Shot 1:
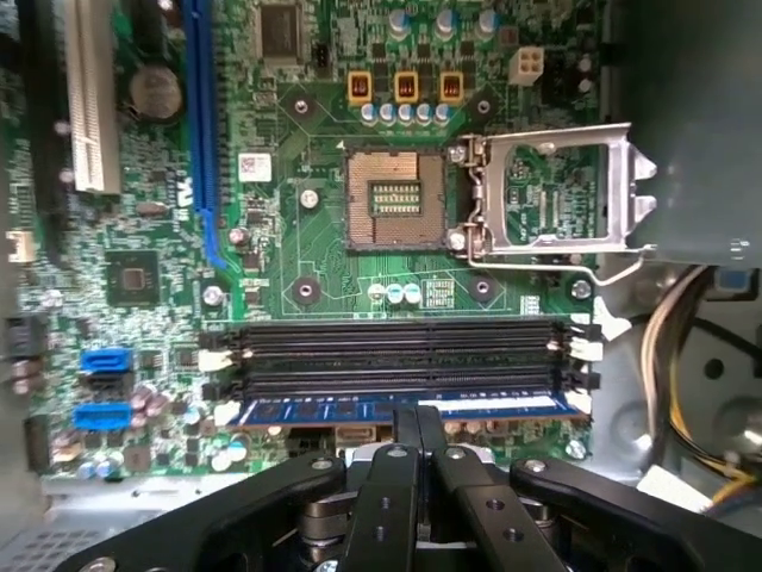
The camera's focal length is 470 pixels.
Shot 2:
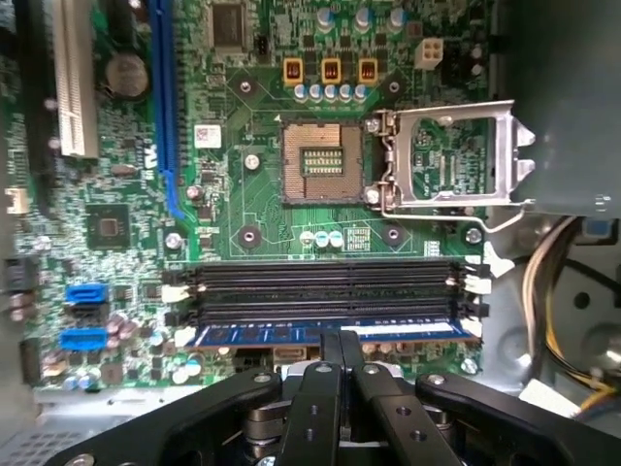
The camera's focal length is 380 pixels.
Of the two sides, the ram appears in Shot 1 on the right.
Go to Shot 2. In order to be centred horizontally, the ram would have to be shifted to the left.
